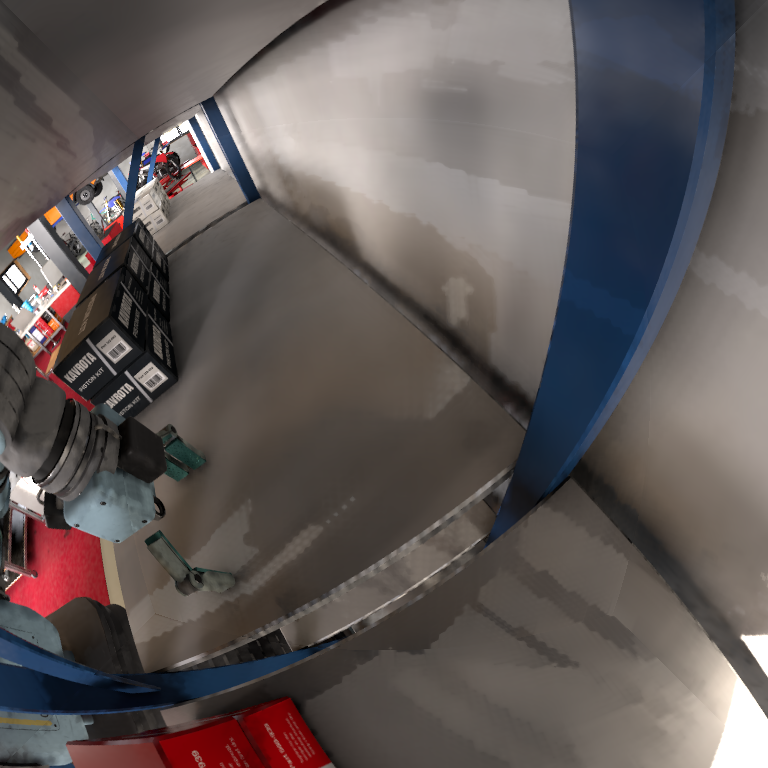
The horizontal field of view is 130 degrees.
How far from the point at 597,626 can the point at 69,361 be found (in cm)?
58.1

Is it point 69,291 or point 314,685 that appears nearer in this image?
point 314,685

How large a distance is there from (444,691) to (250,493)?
23.5 cm

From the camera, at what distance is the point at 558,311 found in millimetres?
113

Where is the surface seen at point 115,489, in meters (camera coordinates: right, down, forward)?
(-0.161, 0.063, 0.152)

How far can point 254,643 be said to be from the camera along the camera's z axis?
62.6 centimetres

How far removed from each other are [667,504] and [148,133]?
1069 millimetres

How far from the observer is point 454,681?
16.7cm

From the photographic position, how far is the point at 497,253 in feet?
0.68

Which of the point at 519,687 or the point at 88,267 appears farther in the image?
the point at 88,267

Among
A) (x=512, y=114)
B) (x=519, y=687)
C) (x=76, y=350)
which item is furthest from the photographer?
(x=76, y=350)

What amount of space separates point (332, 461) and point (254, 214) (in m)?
0.66

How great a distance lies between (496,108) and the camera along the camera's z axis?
4.94 inches

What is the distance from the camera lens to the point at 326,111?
0.26 metres

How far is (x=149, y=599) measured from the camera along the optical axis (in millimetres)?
239

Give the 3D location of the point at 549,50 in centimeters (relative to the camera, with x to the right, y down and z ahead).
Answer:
(6.8, -13.7, 7.8)

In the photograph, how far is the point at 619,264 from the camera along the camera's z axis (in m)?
0.08

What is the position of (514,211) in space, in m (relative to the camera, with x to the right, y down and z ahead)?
(0.076, -0.100, 0.169)

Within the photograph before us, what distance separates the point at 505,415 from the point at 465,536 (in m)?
0.35

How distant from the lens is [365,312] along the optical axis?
1.273ft

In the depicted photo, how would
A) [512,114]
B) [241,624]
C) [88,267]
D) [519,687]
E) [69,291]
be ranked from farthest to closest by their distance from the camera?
[88,267], [69,291], [241,624], [519,687], [512,114]

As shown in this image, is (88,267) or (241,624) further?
(88,267)

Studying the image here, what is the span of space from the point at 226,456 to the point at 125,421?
0.15 meters
